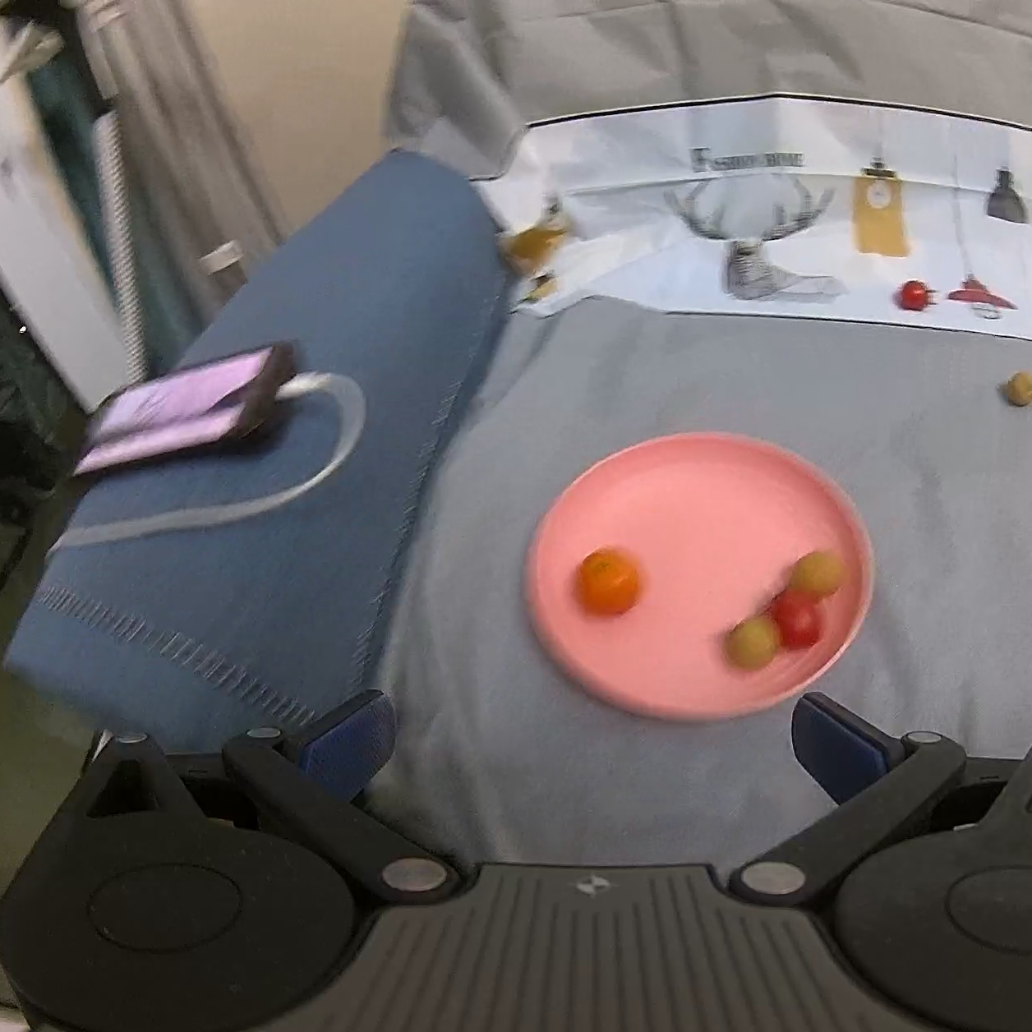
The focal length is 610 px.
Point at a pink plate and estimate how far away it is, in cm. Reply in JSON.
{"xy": [697, 486], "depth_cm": 39.9}
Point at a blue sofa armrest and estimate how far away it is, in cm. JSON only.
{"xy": [285, 589], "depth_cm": 26.9}
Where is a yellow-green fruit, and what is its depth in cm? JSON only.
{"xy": [1021, 389], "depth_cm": 40.6}
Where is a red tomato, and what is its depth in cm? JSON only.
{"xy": [912, 294], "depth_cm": 49.1}
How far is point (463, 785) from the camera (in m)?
0.296
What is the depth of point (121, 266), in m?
0.491
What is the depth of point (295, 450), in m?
0.286
